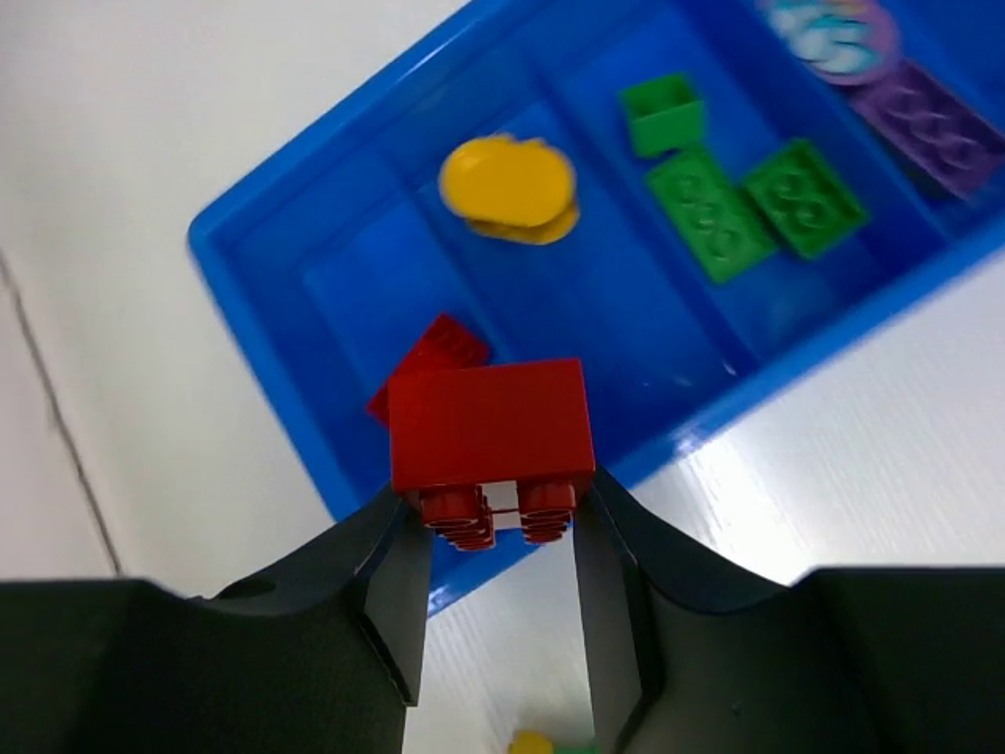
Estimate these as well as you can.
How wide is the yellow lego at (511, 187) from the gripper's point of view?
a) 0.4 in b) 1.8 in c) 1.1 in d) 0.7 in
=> b) 1.8 in
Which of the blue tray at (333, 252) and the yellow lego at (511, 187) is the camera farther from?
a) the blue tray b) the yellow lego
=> a) the blue tray
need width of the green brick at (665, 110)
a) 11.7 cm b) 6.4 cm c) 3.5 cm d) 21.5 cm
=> c) 3.5 cm
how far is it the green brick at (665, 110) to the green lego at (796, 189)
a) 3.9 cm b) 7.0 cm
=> b) 7.0 cm
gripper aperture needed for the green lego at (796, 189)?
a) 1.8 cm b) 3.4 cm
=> b) 3.4 cm
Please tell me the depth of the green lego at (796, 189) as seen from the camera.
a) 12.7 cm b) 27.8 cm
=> b) 27.8 cm
